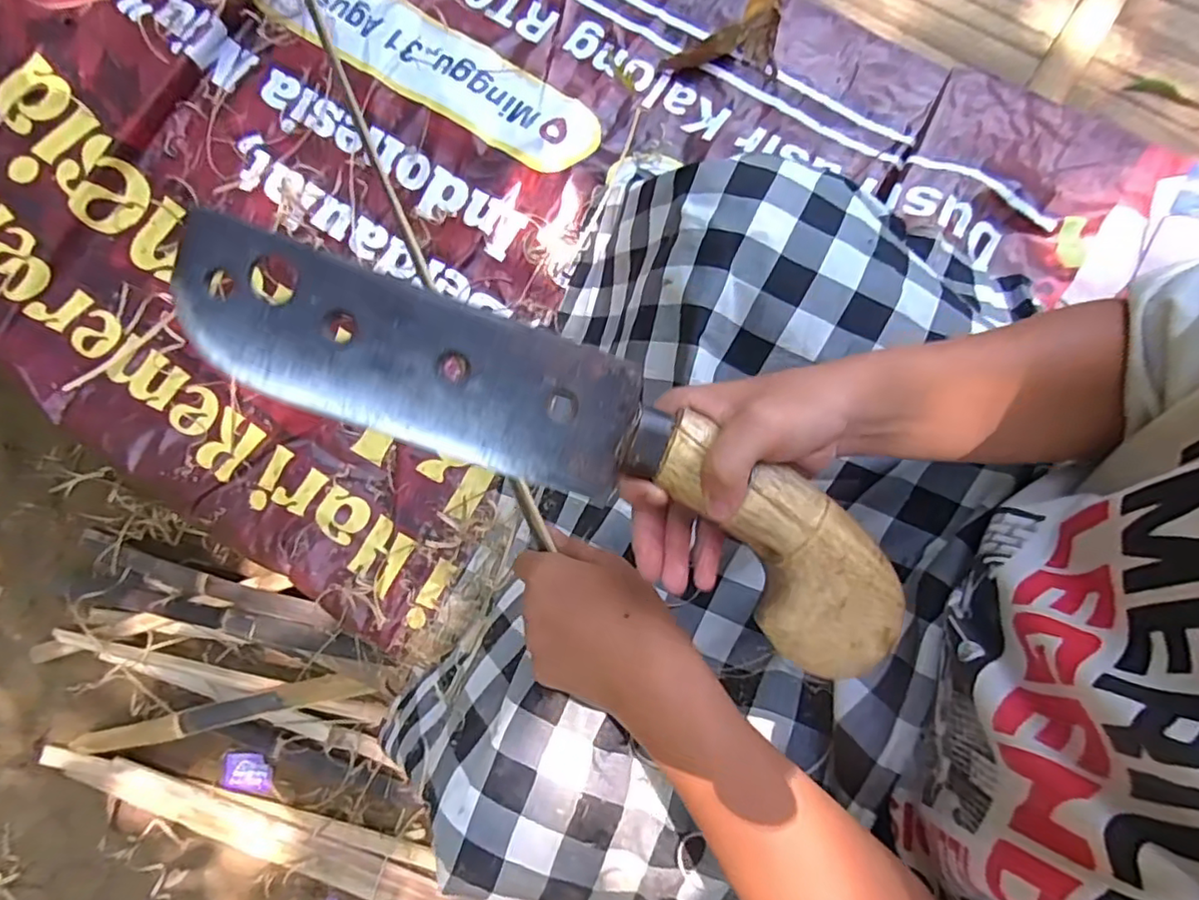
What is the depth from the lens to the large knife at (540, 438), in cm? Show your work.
Edge pixels: (182, 246), (902, 613)
Actual span across the line of sight ≈ 38.2 cm
Span in the image = sqrt((902 - 182)^2 + (613 - 246)^2) = 808 px
Focal length ≈ 610 px
Depth = focal length * actual span / span in the image = 610 * 38.2 / 808 = 28.8 cm
